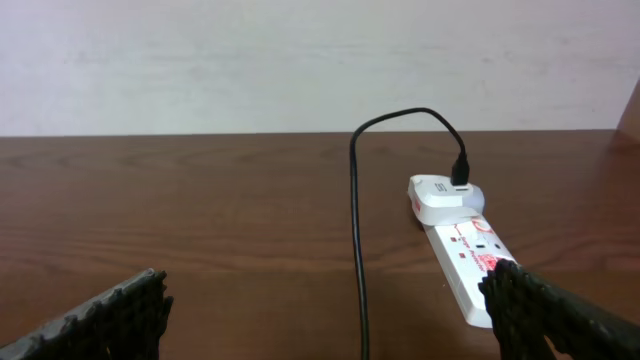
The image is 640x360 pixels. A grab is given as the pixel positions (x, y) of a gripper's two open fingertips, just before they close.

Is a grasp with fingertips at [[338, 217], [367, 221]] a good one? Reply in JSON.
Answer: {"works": true}

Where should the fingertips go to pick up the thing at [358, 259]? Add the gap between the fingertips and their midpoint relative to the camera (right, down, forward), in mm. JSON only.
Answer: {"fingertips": [[340, 224], [373, 217]], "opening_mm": 28, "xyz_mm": [31, 32, 248]}

